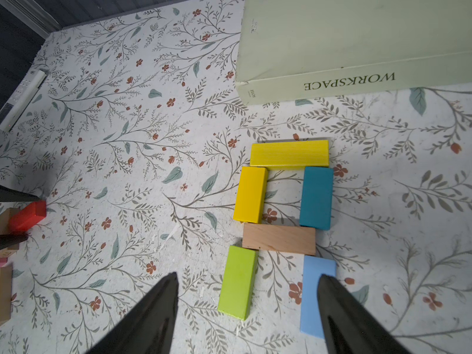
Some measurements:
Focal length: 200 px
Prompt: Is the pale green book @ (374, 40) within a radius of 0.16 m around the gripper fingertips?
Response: No.

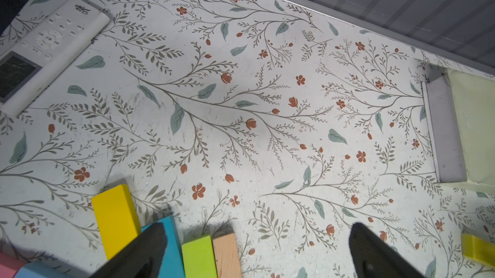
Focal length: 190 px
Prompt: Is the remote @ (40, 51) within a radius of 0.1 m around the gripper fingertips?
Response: No.

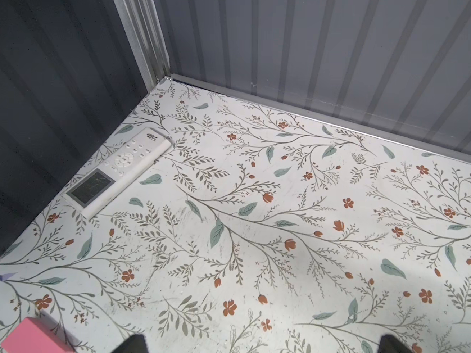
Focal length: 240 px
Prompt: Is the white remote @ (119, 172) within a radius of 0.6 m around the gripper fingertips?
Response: Yes.

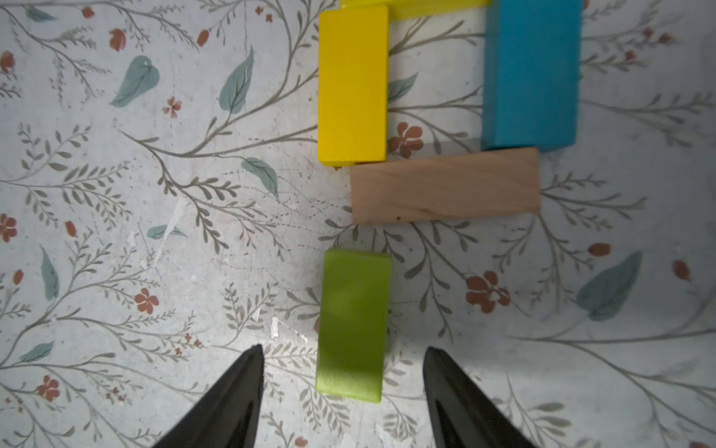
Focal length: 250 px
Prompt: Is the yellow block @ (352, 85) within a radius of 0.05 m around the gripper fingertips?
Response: No.

